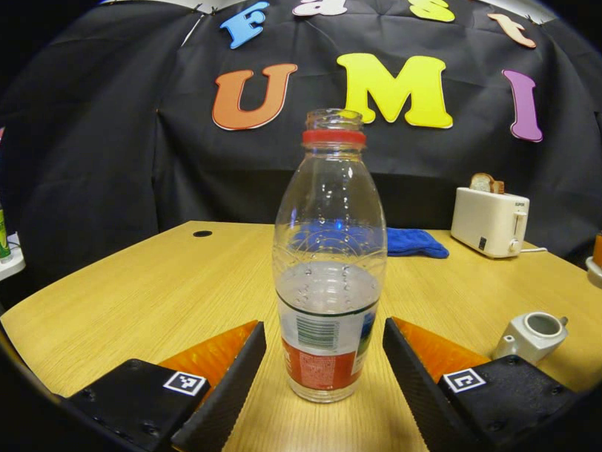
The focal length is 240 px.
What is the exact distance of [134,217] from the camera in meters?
0.741

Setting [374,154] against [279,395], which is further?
[374,154]

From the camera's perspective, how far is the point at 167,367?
0.264ft

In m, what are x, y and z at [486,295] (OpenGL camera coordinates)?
(0.274, -0.119, -0.259)

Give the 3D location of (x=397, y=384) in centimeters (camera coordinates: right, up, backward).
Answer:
(7.7, -15.3, -14.6)

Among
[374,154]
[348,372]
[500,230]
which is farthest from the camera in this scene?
[374,154]

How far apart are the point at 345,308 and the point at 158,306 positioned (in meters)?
0.284

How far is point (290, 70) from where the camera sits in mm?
634

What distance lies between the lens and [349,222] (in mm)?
99

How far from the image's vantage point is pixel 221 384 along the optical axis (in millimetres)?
75

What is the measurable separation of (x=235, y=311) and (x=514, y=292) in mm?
426

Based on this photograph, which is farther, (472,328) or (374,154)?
(374,154)

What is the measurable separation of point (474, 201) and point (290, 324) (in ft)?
1.756

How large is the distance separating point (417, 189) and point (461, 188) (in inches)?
5.15

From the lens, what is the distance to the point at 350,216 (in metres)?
0.099

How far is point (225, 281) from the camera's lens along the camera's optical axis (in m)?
0.357

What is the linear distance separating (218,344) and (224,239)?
0.496 m

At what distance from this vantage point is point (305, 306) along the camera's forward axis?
10.8 centimetres

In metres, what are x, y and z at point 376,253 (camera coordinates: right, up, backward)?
(0.034, -0.014, -0.104)

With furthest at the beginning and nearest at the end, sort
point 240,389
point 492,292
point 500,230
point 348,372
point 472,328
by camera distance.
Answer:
point 500,230 → point 492,292 → point 472,328 → point 348,372 → point 240,389

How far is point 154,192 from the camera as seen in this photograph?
801 millimetres

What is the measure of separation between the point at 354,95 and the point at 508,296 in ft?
2.223

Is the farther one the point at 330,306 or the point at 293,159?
the point at 293,159
